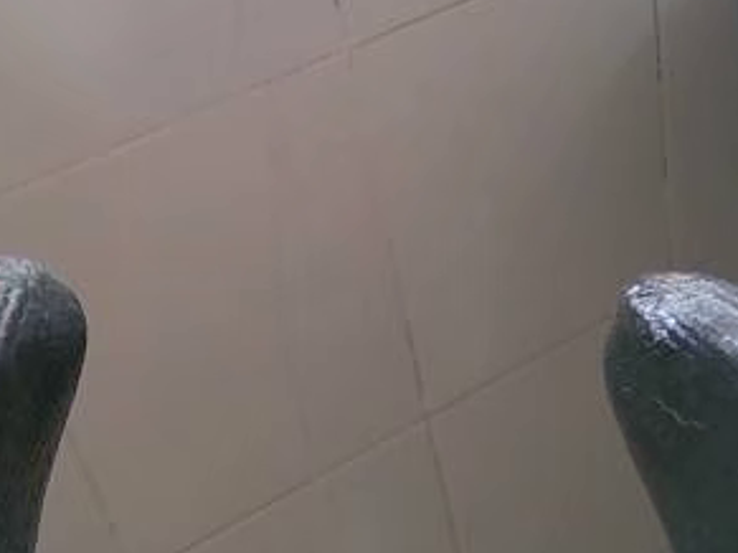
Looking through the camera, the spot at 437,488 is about 683 mm away.
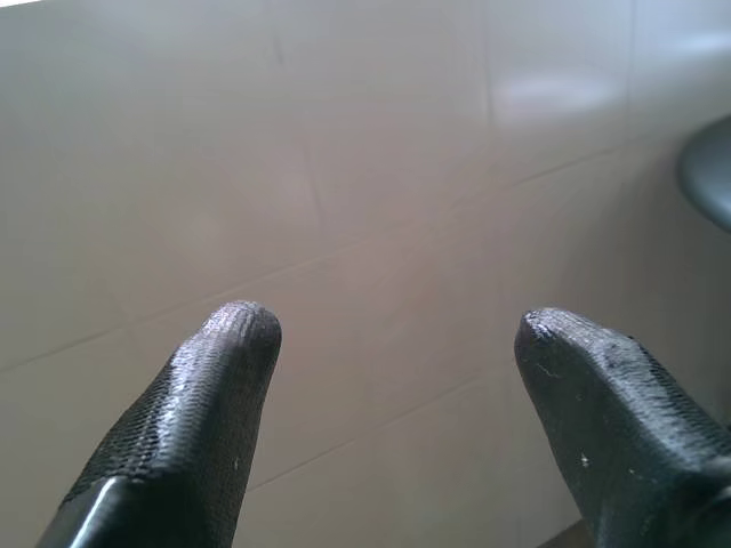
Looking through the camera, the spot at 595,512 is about 73 mm away.
